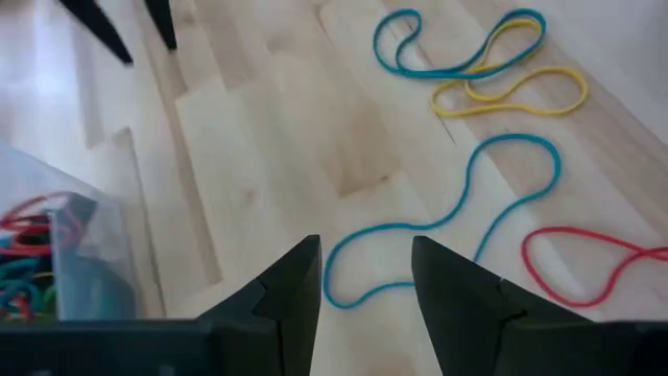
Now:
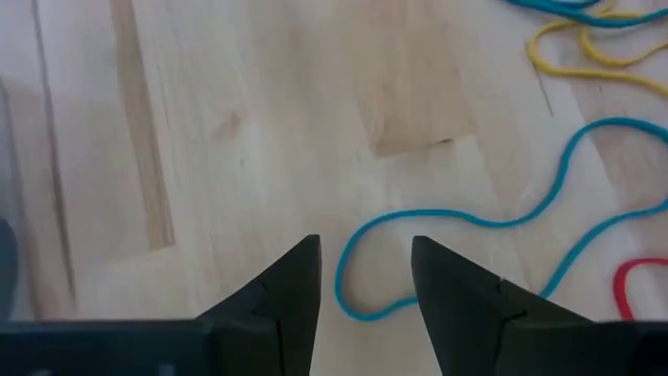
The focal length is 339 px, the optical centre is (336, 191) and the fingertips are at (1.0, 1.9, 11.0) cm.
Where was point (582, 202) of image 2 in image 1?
[487, 197]
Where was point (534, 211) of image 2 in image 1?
[453, 211]
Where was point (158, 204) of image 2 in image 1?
[210, 256]
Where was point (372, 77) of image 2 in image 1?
[330, 146]
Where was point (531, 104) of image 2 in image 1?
[439, 140]
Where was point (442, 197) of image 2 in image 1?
[387, 216]
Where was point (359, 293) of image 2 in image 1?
[340, 289]
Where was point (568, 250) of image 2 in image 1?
[483, 233]
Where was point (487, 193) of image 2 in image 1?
[418, 206]
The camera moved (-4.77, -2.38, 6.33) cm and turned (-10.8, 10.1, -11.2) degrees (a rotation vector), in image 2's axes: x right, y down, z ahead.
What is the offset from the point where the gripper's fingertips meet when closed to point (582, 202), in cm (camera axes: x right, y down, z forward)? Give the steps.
Match in image 1: (487, 197)
Lens distortion: small
Corrected for the turn = (487, 197) rotated by (10.8, -10.1, 11.2) degrees = (423, 157)
Disparity in x = 423 − 582 = -159 px
Pixels from centre = 423 − 336 = 87 px
Depth = (focal length × move right − pixels from centre × move ahead) ÷ disparity = (339 × (-4.77) − 87 × 6.33) ÷ (-159) = (-1617.03 − 550.71) ÷ (-159) = -2167.74 ÷ (-159) = 13.6 cm
Right of the camera = (x − centre x) × depth ÷ focal length = (582 − 336) × 13.6 ÷ 339 = 9.9 cm
Down from the camera = (y − centre y) × depth ÷ focal length = (202 − 191) × 13.6 ÷ 339 = 0.4 cm
From the fingertips = (right, down, depth) − fingertips = (9.9, 0.4, 13.6) − (1.0, 1.9, 11.0) = (8.9, -1.5, 2.6) cm
Between the fingers? no
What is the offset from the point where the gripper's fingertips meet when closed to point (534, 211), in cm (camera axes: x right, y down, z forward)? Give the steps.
Match in image 1: (453, 211)
Lens distortion: small
Corrected for the turn = (453, 211) rotated by (10.8, -10.1, 11.2) degrees = (390, 163)
Disparity in x = 390 − 534 = -144 px
Pixels from centre = 390 − 336 = 54 px
Depth = (focal length × move right − pixels from centre × move ahead) ÷ disparity = (339 × (-4.77) − 54 × 6.33) ÷ (-144) = (-1617.03 − 341.82) ÷ (-144) = -1958.85 ÷ (-144) = 13.6 cm
Right of the camera = (x − centre x) × depth ÷ focal length = (534 − 336) × 13.6 ÷ 339 = 7.9 cm
Down from the camera = (y − centre y) × depth ÷ focal length = (211 − 191) × 13.6 ÷ 339 = 0.8 cm
From the fingertips = (right, down, depth) − fingertips = (7.9, 0.8, 13.6) − (1.0, 1.9, 11.0) = (6.9, -1.1, 2.6) cm
Between the fingers? no
